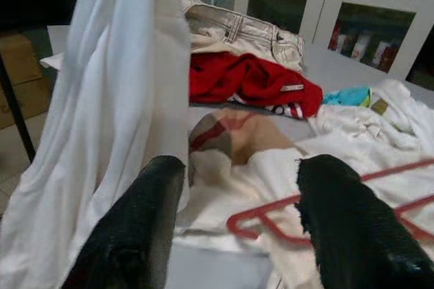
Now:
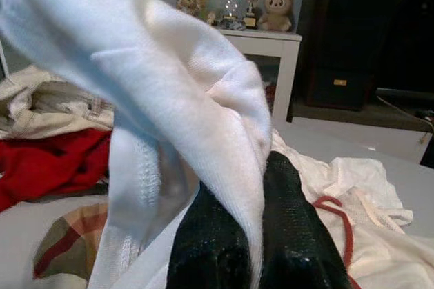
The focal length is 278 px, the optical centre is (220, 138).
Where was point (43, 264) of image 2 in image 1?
[199, 143]
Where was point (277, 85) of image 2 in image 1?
[400, 47]
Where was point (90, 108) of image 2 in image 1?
[226, 35]
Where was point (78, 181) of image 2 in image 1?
[215, 93]
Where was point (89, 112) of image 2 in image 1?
[225, 38]
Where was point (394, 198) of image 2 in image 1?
out of view
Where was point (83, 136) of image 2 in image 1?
[219, 58]
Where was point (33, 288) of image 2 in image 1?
[192, 157]
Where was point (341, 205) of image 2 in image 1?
out of view
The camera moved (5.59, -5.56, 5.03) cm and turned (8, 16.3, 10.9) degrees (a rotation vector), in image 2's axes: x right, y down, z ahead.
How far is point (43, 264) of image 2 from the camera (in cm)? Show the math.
In image 1: (199, 143)
Lens distortion: small
Without the rotation = (199, 143) rotated by (-8, -16.3, -10.9) degrees = (120, 196)
Parallax in x = 120 - 43 = 77 px
Pixels from centre = 120 - 220 = -100 px
Depth = (focal length * move right - pixels from centre * move ahead) / parallax = (278 * 5.59 - (-100) * 5.03) / 77 = (1554.02 - (-503)) / 77 = 2057.02 / 77 = 26.7 cm
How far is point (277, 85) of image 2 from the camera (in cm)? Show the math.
In image 1: (400, 47)
Lens distortion: small
Without the rotation = (400, 47) rotated by (-8, -16.3, -10.9) degrees = (286, 76)
Parallax in x = 286 - 277 = 9 px, too small to triangulate
Depth by eye ≈ 120.7 cm
